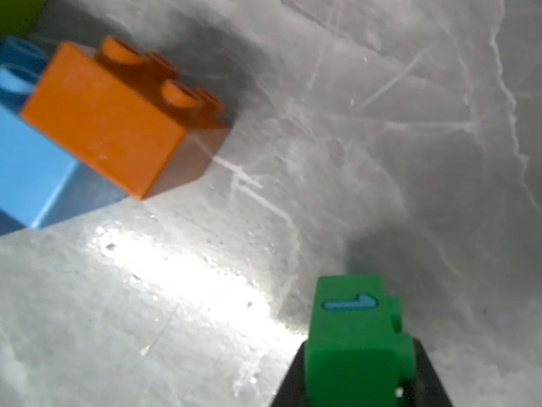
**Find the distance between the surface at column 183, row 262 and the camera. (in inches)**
4.9 in

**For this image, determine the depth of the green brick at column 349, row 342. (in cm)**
7.2 cm

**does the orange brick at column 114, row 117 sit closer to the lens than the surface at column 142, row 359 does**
yes

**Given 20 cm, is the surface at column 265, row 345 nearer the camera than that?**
yes

